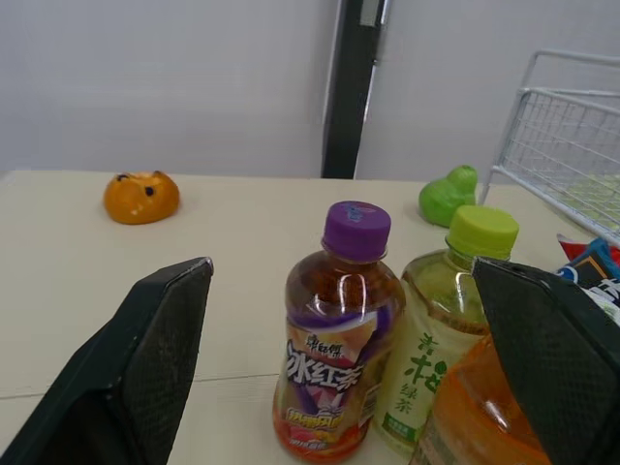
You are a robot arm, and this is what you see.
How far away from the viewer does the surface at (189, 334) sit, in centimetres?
That's 8.3 centimetres.
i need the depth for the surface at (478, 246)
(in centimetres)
I'd say 17.5 centimetres.
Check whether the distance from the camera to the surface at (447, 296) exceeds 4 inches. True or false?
True
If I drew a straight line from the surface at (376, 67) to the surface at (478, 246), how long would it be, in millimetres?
~611 millimetres
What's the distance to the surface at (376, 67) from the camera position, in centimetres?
Looks like 69.9 centimetres.
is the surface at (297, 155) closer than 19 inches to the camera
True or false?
False
